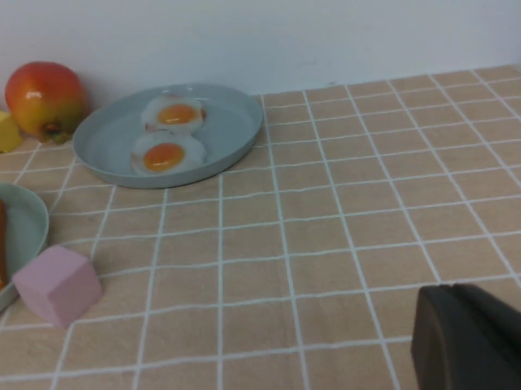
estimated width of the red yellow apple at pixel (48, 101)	74 millimetres
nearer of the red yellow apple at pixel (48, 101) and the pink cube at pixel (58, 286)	The pink cube
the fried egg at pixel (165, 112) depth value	523 millimetres
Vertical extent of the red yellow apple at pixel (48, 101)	72 millimetres
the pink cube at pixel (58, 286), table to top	34 millimetres
